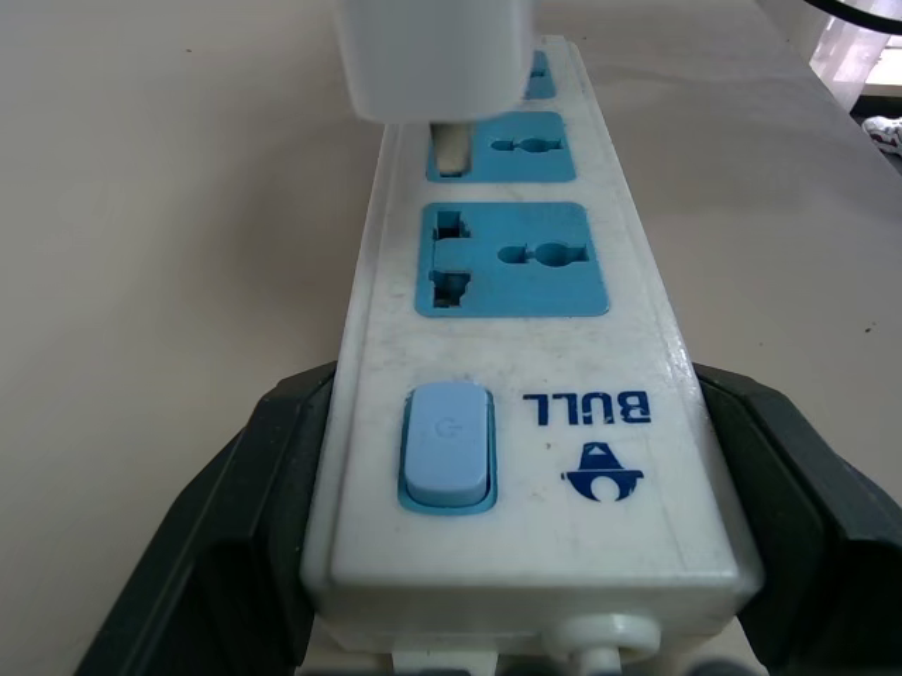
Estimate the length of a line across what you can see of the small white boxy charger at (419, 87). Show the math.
Actual span ≈ 2.0 cm
Edge pixels: (348, 87), (524, 87)
Span in pixels = 524 − 348 = 176 px
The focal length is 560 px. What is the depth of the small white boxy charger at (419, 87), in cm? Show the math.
Distance from the camera = focal length × actual span ÷ span in pixels = 560 × 2.0 ÷ 176 = 6.4 cm
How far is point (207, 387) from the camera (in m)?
0.118
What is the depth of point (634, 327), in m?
0.088
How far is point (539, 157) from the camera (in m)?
0.124
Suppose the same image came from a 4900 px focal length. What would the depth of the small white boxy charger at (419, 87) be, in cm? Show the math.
Distance from the camera = focal length × actual span ÷ span in pixels = 4900 × 2.0 ÷ 176 = 55.7 cm
